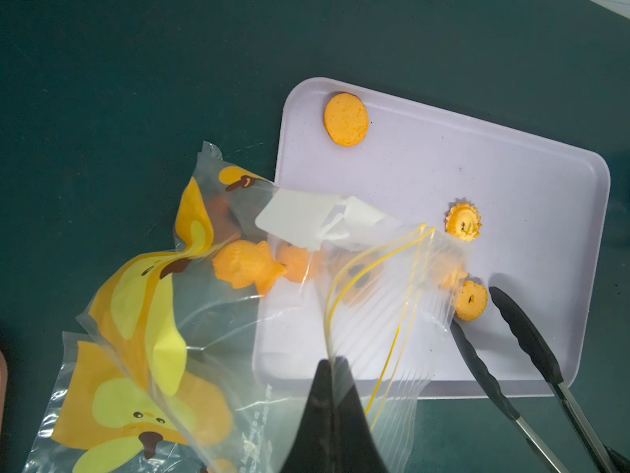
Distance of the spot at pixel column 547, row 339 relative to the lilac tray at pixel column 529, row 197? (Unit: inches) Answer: 6.3
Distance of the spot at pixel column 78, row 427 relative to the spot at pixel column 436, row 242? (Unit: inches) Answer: 13.4
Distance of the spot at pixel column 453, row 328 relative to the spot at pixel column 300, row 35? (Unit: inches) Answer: 11.9
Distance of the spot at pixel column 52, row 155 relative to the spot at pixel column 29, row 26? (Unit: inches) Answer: 3.4
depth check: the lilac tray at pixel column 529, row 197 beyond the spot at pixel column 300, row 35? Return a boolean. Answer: true
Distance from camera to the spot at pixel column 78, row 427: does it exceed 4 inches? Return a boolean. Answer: true
